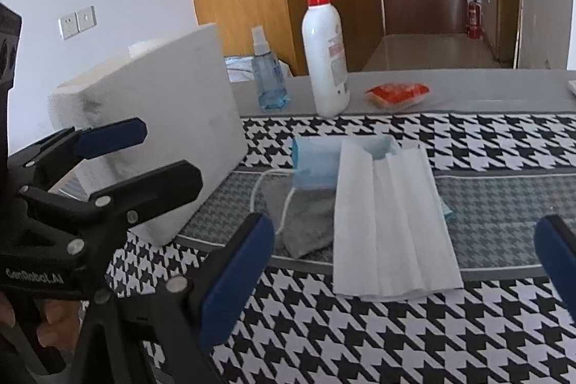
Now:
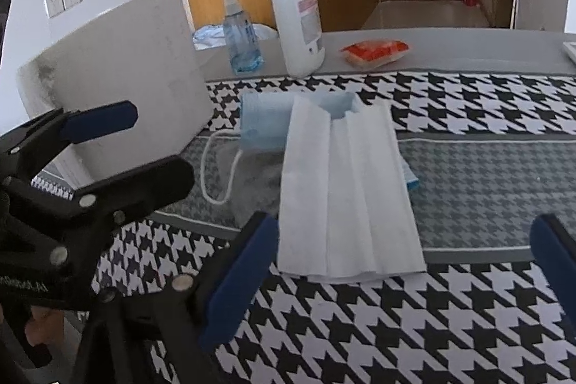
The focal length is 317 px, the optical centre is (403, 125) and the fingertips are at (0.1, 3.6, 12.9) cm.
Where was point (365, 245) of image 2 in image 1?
[411, 268]
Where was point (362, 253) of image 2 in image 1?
[409, 275]
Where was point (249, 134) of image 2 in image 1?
[303, 174]
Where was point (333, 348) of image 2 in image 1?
[388, 355]
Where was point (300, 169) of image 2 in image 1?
[350, 205]
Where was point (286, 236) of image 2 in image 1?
[341, 263]
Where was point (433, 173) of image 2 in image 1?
[462, 206]
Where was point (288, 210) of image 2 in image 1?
[342, 240]
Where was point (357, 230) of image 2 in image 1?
[403, 255]
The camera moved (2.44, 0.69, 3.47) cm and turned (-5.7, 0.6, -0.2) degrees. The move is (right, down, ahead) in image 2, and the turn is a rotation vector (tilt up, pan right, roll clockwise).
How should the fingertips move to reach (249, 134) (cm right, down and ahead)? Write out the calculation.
Same point in image 1: (303, 174)
Lens distortion: too large to triangulate
Depth by eye ≈ 18.9 cm
Right of the camera ≈ -10.0 cm
Down from the camera ≈ 0.6 cm
Offset = (right, down, depth) − fingertips = (-10.0, 0.6, 18.9) − (0.1, 3.6, 12.9) = (-10.1, -3.0, 6.0) cm
Between the fingers? no
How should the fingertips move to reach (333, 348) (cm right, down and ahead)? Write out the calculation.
Same point in image 1: (388, 355)
Lens distortion: too large to triangulate
Depth by eye ≈ 12.8 cm
Right of the camera ≈ -3.5 cm
Down from the camera ≈ 11.3 cm
Offset = (right, down, depth) − fingertips = (-3.5, 11.3, 12.8) − (0.1, 3.6, 12.9) = (-3.6, 7.7, -0.1) cm
Between the fingers? no
